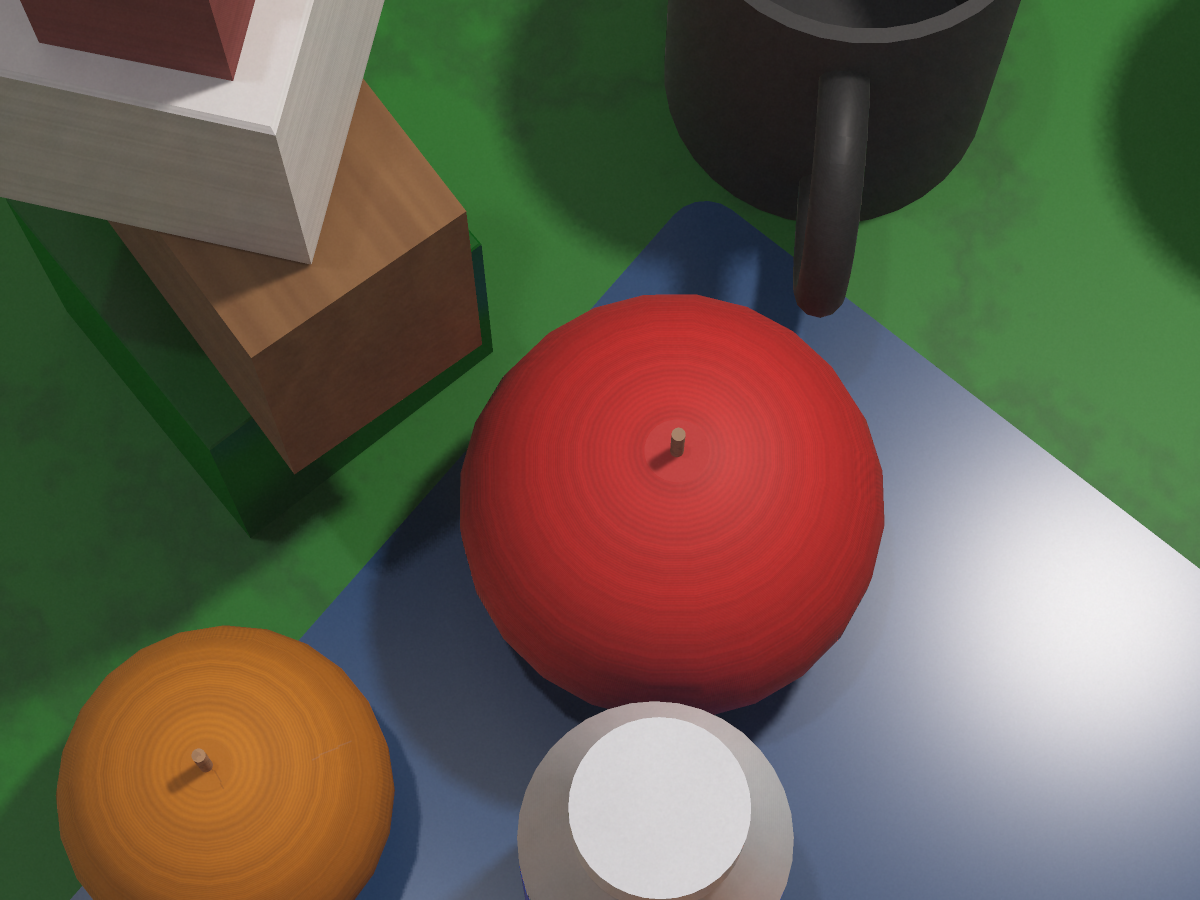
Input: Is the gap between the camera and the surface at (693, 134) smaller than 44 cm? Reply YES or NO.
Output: NO
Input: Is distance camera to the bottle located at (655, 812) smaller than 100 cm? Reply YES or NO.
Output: YES
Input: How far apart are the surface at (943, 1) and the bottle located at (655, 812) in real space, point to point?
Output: 23.0 cm
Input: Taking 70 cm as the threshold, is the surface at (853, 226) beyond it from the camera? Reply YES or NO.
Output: NO
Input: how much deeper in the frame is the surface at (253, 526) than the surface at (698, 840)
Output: 11.9 cm
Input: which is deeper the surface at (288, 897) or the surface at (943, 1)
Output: the surface at (943, 1)
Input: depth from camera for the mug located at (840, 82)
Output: 52.1 cm
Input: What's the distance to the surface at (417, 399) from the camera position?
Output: 58.0 cm
